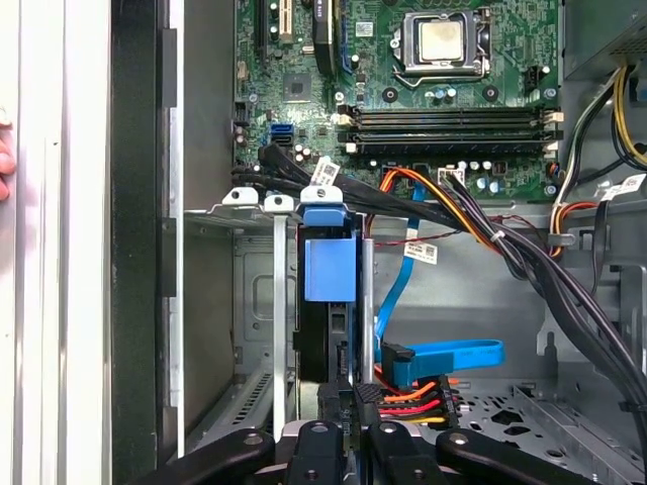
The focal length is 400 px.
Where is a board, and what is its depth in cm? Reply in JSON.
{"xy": [524, 25], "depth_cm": 30.3}
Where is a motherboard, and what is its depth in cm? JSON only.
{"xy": [435, 86], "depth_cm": 30.6}
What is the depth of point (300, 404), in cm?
17.5
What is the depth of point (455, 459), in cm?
9.9
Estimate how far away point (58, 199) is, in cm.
34.5
